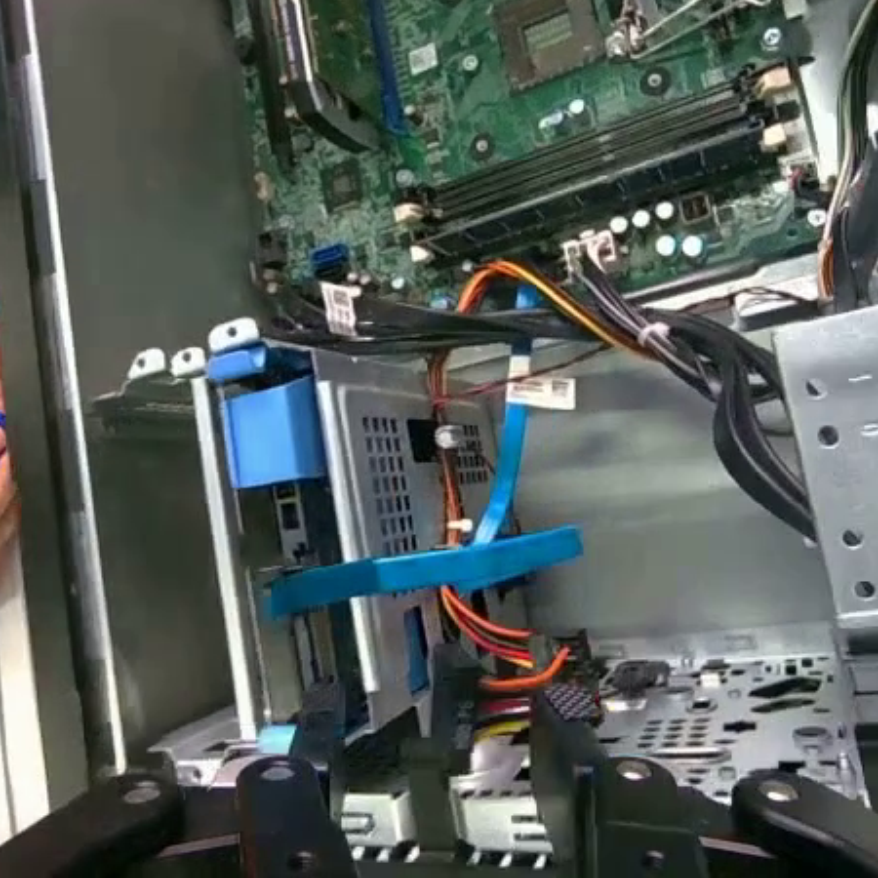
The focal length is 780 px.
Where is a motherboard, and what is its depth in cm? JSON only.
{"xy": [467, 102], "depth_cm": 34.7}
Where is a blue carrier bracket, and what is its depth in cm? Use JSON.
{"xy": [484, 564], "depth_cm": 17.3}
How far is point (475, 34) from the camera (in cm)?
34.5
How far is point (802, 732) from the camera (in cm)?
20.9
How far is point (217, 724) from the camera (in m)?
0.257
